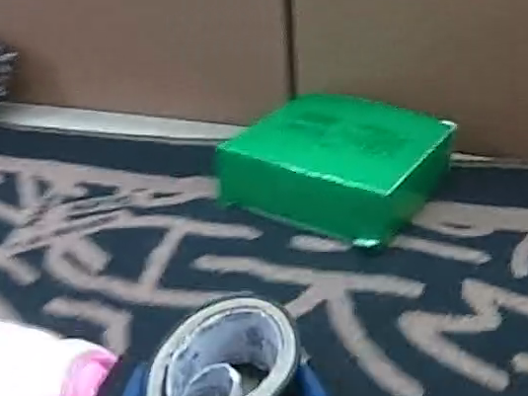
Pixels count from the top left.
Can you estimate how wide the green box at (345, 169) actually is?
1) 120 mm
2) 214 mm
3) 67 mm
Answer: 3)
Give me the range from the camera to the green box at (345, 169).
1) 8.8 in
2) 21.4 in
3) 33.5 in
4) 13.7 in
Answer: 1)
